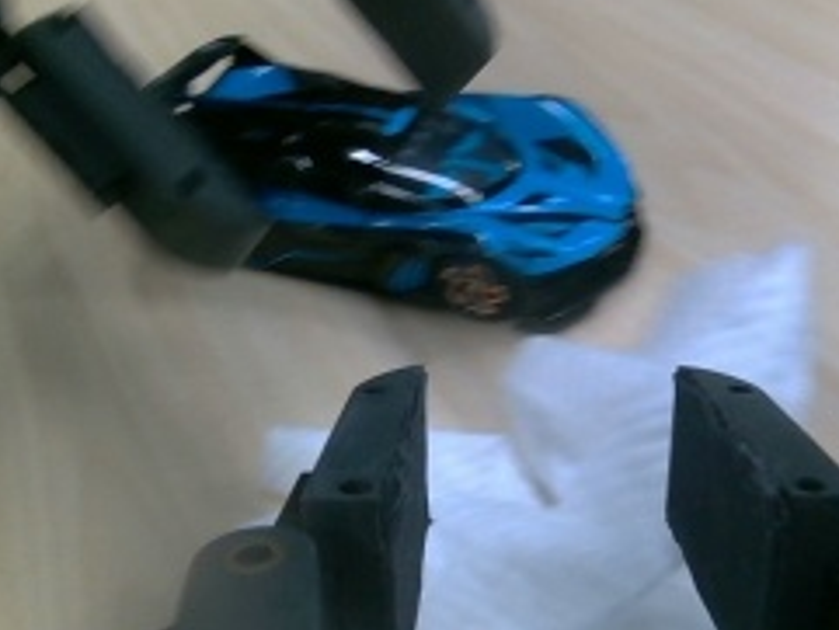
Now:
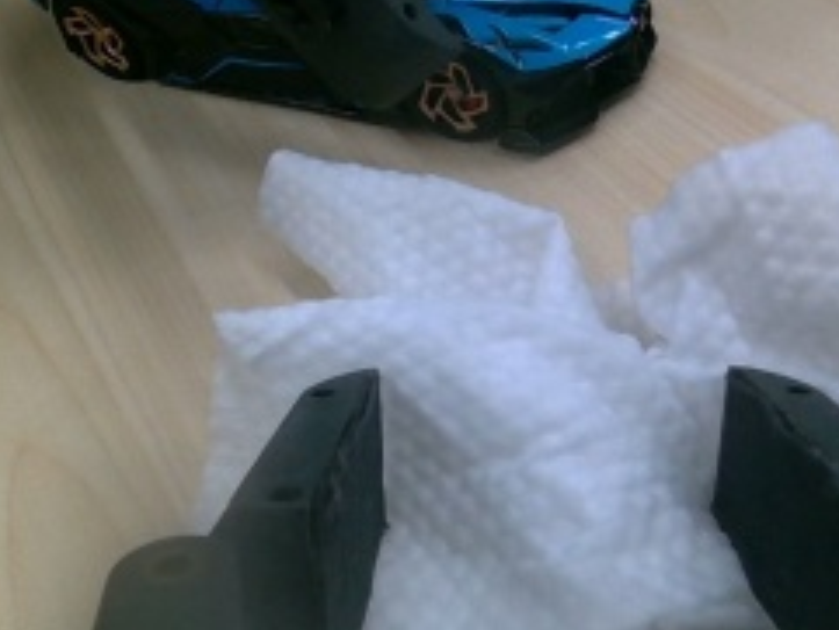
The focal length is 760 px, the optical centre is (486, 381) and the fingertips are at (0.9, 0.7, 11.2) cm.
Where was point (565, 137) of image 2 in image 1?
[568, 320]
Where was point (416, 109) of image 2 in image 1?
[446, 297]
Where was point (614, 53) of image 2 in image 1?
[607, 253]
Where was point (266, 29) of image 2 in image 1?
[322, 231]
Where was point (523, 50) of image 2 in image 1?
[534, 257]
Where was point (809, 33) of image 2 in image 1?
[775, 224]
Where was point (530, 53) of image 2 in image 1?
[540, 259]
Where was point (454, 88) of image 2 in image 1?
[480, 282]
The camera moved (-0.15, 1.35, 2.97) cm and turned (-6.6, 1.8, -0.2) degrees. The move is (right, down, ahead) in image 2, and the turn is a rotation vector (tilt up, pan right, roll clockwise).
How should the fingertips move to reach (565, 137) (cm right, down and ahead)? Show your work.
In image 1: (568, 320)
Lens distortion: small
Corrected for the turn = (568, 320) rotated by (6.6, -1.8, 0.2) degrees = (545, 231)
Parallax in y = 231 - 137 = 94 px
Pixels from centre = 231 - 381 = -150 px
Depth = (focal length × move down - pixels from centre × move ahead) / parallax = (760 × 1.35 - (-150) × 2.97) / 94 = (1026 - (-445.5)) / 94 = 1471.5 / 94 = 15.7 cm
Right of the camera = (x - centre x) × depth / focal length = (565 - 486) × 15.7 / 760 = 1.6 cm
Down from the camera = (y - centre y) × depth / focal length = (137 - 381) × 15.7 / 760 = -5.0 cm
Offset = (right, down, depth) - fingertips = (1.6, -5.0, 15.7) - (0.9, 0.7, 11.2) = (0.7, -5.7, 4.5) cm
Would closing now pinch that exact spot? no
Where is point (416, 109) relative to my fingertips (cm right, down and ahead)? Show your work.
In image 1: (446, 297)
Lens distortion: small
Corrected for the turn = (446, 297) rotated by (6.6, -1.8, 0.2) degrees = (421, 206)
Parallax in y = 206 - 109 = 97 px
Pixels from centre = 206 - 381 = -175 px
Depth = (focal length × move down - pixels from centre × move ahead) / parallax = (760 × 1.35 - (-175) × 2.97) / 97 = (1026 - (-519.75)) / 97 = 1545.75 / 97 = 15.9 cm
Right of the camera = (x - centre x) × depth / focal length = (416 - 486) × 15.9 / 760 = -1.5 cm
Down from the camera = (y - centre y) × depth / focal length = (109 - 381) × 15.9 / 760 = -5.7 cm
Offset = (right, down, depth) - fingertips = (-1.5, -5.7, 15.9) - (0.9, 0.7, 11.2) = (-2.4, -6.4, 4.7) cm
Would closing now pinch that exact spot? no
